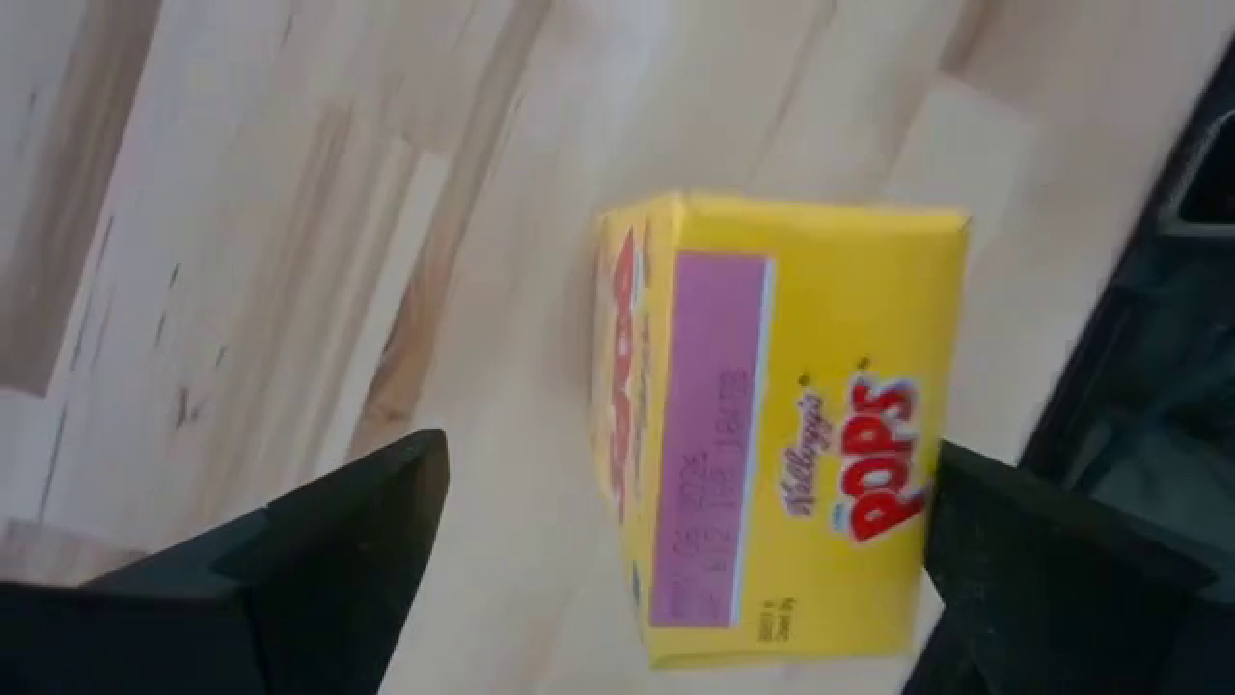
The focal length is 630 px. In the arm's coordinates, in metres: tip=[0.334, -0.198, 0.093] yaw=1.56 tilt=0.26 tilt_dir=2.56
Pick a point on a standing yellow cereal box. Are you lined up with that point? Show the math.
Standing yellow cereal box: pixel (784, 435)
Going straight down, the gripper lands at: (679, 462)
Offset right in the picture: about 0.008 m
Offset up in the picture: about 0.011 m
Picture right, in the arm's axes = (cos(yaw), sin(yaw)) = (cos(1.56), sin(1.56)) = (0.011, 1.000)
Picture up, in the arm's axes = (-sin(yaw), cos(yaw)) = (-1.000, 0.011)
Move = offset right * picture right + offset up * picture up = 0.008 * (0.011, 1.000) + 0.011 * (-1.000, 0.011) = (-0.011, 0.008) m
New position = tip + move = (0.334, -0.198) + (-0.011, 0.008) = (0.323, -0.190) m
Distance to move = sqrt((-0.011)^2 + 0.008^2) = 0.014 m
Lined up (within 0.02 m)? 0.014 < 0.02, so yes
